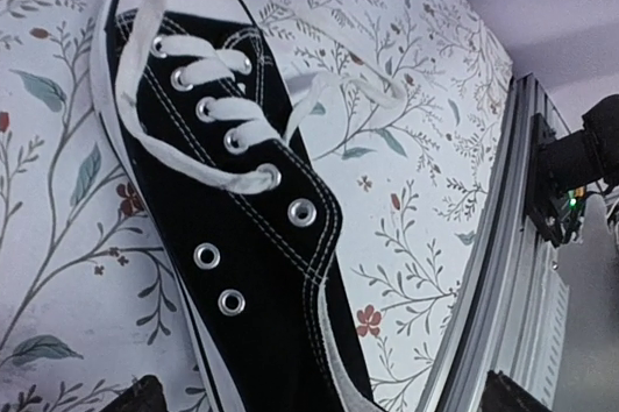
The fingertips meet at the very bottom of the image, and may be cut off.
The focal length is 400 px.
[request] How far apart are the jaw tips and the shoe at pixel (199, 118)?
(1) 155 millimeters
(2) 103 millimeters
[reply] (2)
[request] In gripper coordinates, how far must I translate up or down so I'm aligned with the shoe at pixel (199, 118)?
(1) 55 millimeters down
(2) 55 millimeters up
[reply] (2)
